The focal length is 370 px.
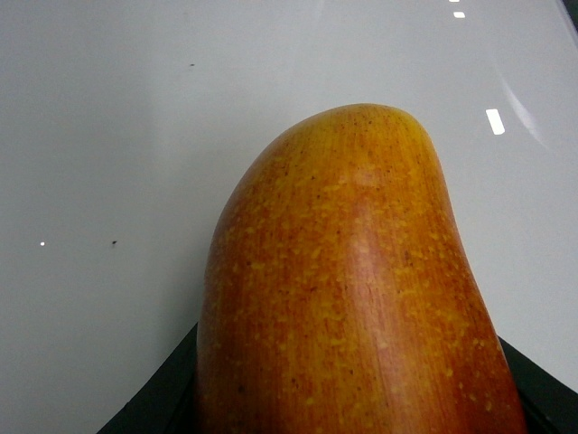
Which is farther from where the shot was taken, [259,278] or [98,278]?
[98,278]

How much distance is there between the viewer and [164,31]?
144 millimetres

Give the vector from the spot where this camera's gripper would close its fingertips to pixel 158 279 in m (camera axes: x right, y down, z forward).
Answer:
(-0.051, -0.006, 0.010)

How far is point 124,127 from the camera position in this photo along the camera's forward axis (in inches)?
5.04

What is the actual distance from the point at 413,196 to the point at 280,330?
3.3 centimetres

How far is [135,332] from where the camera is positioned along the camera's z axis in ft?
0.34

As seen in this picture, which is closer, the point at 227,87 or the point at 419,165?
the point at 419,165

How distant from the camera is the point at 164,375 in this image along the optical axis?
0.07 meters

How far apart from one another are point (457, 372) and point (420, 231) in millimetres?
23

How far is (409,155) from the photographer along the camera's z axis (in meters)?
0.07

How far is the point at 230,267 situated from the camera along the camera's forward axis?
0.209 ft

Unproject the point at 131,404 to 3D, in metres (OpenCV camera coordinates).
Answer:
(-0.030, 0.032, 0.064)

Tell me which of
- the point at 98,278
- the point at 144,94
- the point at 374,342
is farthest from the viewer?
the point at 144,94

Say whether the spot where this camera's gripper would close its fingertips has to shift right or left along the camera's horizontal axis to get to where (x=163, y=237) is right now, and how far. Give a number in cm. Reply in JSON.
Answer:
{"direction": "left", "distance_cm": 5.2}

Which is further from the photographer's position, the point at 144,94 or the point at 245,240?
the point at 144,94

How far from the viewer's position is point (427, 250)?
0.204ft

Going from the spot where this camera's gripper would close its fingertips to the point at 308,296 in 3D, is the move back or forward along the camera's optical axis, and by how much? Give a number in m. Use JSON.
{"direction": "back", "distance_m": 0.043}

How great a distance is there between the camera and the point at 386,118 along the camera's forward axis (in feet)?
0.24

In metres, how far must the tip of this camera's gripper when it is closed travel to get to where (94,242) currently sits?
0.07

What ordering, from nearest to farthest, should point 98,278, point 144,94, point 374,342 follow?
1. point 374,342
2. point 98,278
3. point 144,94

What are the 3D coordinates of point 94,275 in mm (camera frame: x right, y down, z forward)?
(-62, 15, 109)

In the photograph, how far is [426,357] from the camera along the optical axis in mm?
55

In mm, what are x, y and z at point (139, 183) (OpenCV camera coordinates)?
(-53, -14, 122)

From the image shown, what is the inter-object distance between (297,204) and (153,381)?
0.04 metres
